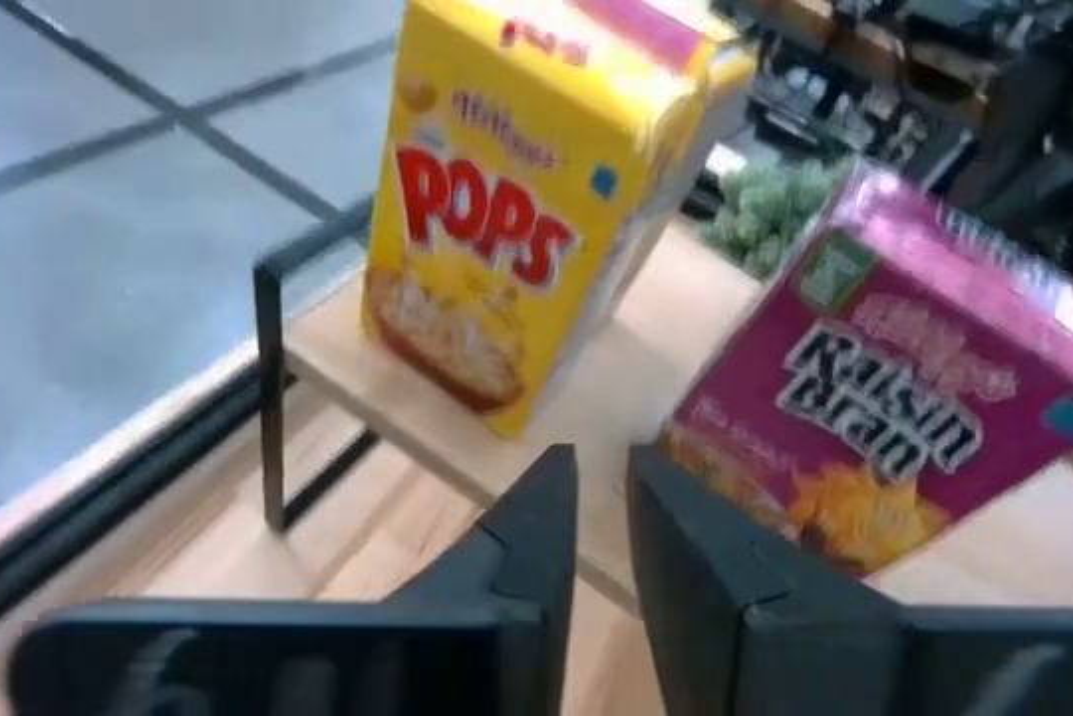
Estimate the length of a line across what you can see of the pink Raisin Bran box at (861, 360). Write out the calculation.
Physical size ≈ 7.4 cm
Edges: (765, 289), (1025, 482)
Apparent size = √((1025 − 765)² + (482 − 289)²) = 324 px
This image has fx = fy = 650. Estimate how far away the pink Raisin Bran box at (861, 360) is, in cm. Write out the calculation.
Distance = focal length × physical size / apparent size = 650 × 7.4 / 324 = 14.8 cm
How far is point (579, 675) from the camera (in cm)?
33.0
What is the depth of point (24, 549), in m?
0.284
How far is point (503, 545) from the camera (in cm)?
6.9
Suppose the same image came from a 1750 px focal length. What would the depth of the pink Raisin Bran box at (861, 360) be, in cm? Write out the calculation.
Distance = focal length × physical size / apparent size = 1750 × 7.4 / 324 = 40.0 cm
